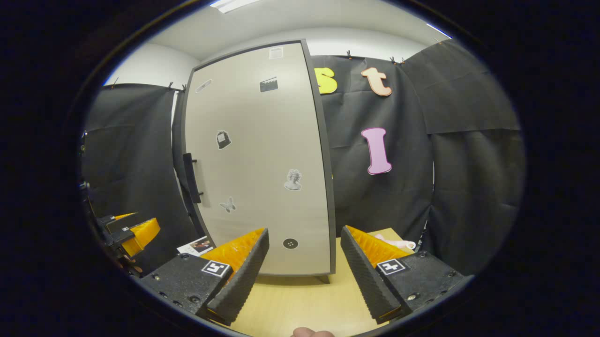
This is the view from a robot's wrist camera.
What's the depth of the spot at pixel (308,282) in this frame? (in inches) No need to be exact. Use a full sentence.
The distance between the lens and the spot at pixel (308,282) is 15 in.
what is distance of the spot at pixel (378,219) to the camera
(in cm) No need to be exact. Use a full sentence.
Relative to the camera, the spot at pixel (378,219) sits at a depth of 72 cm.
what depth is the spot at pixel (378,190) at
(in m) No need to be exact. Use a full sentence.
The estimated depth of the spot at pixel (378,190) from the camera is 0.71 m.
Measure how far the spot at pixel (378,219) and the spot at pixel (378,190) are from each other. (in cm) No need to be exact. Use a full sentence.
The Euclidean distance from the spot at pixel (378,219) to the spot at pixel (378,190) measures 20 cm.
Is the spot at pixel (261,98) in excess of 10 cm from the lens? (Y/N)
Y.
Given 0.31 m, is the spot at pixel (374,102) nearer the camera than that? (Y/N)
N.
